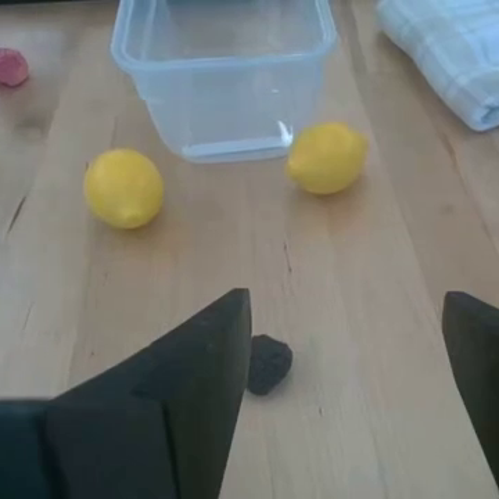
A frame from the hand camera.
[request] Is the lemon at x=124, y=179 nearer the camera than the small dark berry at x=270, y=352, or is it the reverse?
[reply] The small dark berry.
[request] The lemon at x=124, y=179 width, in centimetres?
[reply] 4.2 centimetres.
